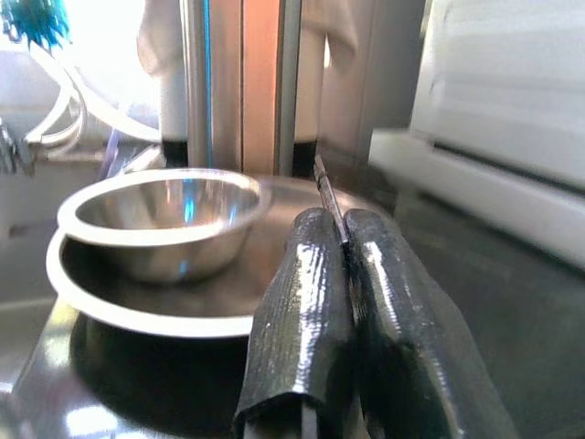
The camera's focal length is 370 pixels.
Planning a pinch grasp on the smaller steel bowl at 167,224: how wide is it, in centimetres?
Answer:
Close to 9.6 centimetres.
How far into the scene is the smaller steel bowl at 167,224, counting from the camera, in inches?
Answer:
About 9.7 inches from the camera.
